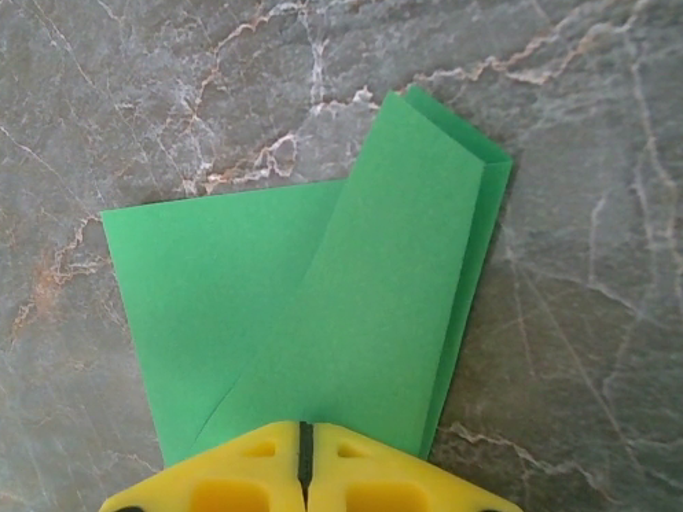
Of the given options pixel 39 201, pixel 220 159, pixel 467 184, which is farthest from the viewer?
pixel 39 201

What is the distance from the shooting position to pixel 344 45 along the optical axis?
0.07 metres

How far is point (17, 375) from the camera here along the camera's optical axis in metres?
0.15

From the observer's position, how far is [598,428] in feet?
0.23

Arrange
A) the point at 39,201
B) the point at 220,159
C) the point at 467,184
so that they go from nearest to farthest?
the point at 467,184 → the point at 220,159 → the point at 39,201

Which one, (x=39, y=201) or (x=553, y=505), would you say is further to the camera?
(x=39, y=201)

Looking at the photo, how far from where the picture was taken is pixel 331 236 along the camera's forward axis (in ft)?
0.26

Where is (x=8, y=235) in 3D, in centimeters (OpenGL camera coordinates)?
(-8.7, 0.5, -13.5)

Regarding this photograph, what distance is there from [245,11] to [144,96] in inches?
1.10

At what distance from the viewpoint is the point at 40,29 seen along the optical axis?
108 mm

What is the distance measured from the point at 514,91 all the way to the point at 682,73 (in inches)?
0.65

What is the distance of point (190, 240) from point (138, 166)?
20mm

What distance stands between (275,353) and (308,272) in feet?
0.06

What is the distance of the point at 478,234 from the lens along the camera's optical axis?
70mm

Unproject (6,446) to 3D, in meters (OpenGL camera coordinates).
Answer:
(-0.109, -0.062, -0.168)

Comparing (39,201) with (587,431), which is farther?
(39,201)

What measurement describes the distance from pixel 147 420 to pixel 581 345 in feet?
0.31

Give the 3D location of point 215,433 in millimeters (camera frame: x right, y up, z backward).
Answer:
(-25, -35, -104)

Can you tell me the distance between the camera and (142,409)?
121 mm

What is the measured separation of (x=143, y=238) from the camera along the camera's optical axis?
10.3cm

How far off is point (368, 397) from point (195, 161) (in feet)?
0.16

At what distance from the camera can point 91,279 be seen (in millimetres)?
119

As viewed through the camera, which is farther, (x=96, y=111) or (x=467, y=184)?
(x=96, y=111)
